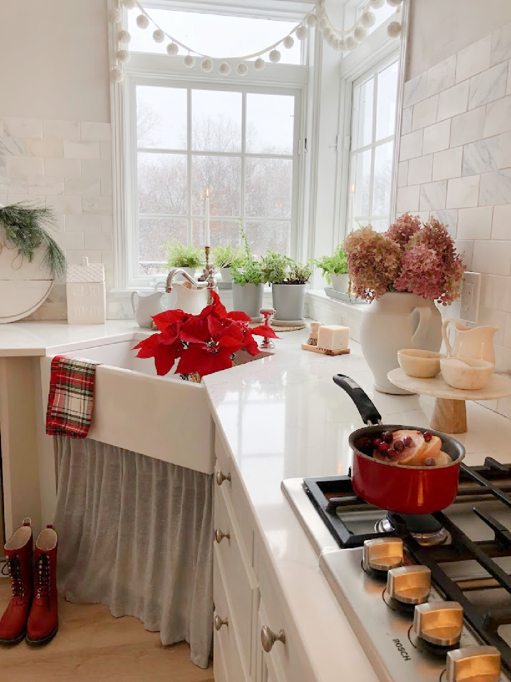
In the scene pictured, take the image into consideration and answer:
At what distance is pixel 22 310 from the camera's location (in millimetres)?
2439

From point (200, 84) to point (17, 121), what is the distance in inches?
32.6

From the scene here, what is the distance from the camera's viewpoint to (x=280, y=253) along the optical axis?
112 inches

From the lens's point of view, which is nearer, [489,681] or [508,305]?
[489,681]

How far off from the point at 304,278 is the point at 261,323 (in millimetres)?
264

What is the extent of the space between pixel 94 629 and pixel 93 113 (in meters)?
2.03

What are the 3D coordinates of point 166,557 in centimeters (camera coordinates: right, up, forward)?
(-27, -67, 175)

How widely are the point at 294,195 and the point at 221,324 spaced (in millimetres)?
1352

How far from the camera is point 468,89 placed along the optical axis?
4.68ft

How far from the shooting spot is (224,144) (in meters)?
2.70

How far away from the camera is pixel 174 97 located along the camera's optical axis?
8.64 feet

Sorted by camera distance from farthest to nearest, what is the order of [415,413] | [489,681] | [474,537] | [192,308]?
1. [192,308]
2. [415,413]
3. [474,537]
4. [489,681]

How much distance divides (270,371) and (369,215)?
116cm

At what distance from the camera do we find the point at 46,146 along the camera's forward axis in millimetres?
2418

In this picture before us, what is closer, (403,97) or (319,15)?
(403,97)

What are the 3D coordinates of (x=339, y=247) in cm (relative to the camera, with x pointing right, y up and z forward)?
(37, 41, 248)

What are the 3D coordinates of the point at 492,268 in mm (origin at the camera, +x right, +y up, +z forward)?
(561, 173, 1342)

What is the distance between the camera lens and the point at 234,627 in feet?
3.55

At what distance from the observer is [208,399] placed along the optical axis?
4.42ft

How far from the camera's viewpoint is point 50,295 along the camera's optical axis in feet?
8.30

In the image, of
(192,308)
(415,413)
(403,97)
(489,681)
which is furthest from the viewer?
(192,308)

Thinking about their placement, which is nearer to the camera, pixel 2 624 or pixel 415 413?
pixel 415 413

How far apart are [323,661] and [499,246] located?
3.54ft
